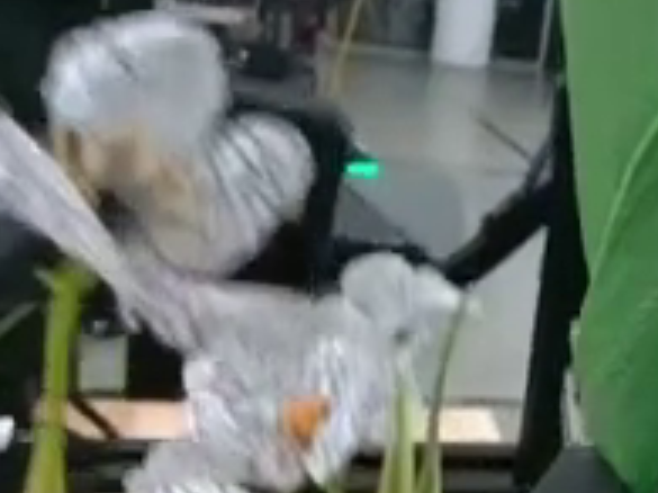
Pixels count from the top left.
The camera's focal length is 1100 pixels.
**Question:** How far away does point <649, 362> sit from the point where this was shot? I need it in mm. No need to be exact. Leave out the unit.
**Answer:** 95

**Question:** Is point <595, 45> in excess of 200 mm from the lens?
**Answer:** Nope

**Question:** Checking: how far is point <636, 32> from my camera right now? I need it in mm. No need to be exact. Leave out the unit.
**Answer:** 102

